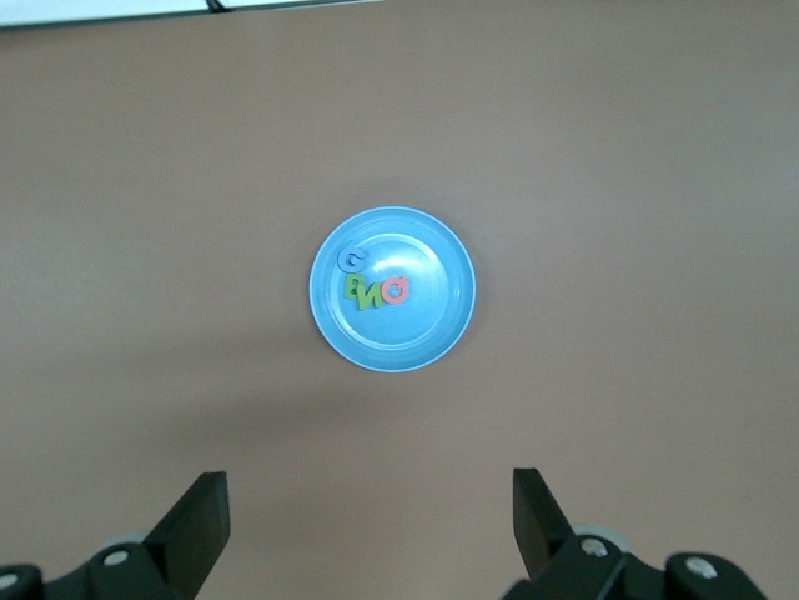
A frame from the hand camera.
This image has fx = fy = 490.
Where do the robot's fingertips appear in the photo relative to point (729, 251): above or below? The robot's fingertips appear below point (729, 251) in the photo.
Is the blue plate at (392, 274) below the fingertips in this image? No.
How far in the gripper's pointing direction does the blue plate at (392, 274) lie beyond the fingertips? Around 438 millimetres to go.
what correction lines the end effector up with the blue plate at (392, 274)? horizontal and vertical 3 millimetres to the right and 43 millimetres up, roughly.
